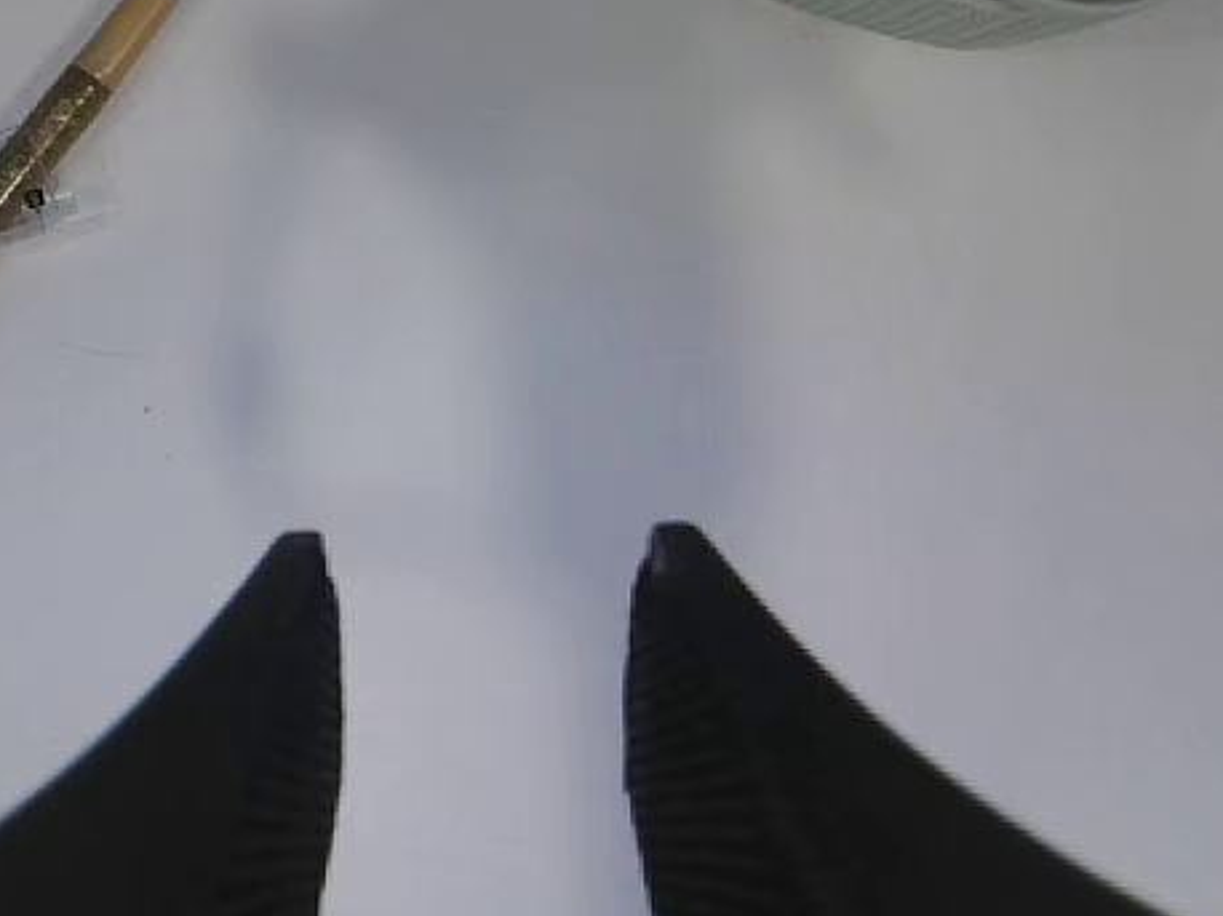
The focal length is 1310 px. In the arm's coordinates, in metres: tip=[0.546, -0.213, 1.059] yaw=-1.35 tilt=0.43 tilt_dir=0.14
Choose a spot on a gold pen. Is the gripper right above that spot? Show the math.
Gold pen: pixel (73, 102)
Spot straight below the gripper: (427, 375)
Gap right in the image: about -0.102 m
Gap up in the image: about 0.080 m
Image right, in the arm's axes = (cos(yaw), sin(yaw)) = (cos(-1.35), sin(-1.35)) = (0.219, -0.976)
Image up, in the arm's axes = (-sin(yaw), cos(yaw)) = (0.976, 0.219)
Move = gap right * image right + gap up * image up = -0.102 * (0.219, -0.976) + 0.080 * (0.976, 0.219) = (0.056, 0.117) m
Target = tip + move = (0.546, -0.213) + (0.056, 0.117) = (0.602, -0.096) m
Distance to move = sqrt(0.056^2 + 0.117^2) = 0.130 m
Lined up (within 0.02 m)? 0.130 >= 0.02, so no
